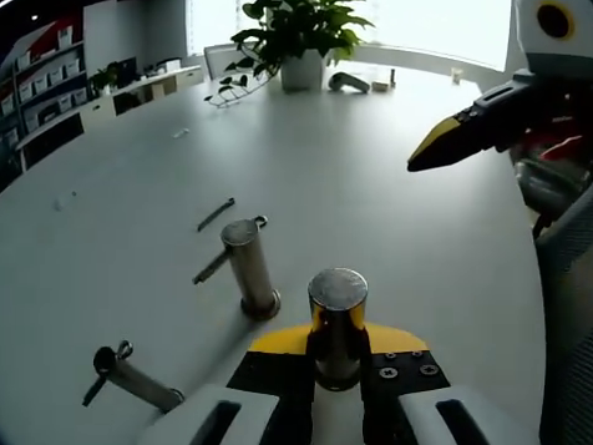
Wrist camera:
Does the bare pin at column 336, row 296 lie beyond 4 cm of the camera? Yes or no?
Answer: yes
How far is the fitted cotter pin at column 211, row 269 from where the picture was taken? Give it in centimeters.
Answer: 11.8 cm
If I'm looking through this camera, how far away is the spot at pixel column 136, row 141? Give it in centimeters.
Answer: 47.1 cm
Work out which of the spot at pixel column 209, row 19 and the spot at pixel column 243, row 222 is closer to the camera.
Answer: the spot at pixel column 243, row 222
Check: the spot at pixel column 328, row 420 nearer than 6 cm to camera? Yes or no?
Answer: no
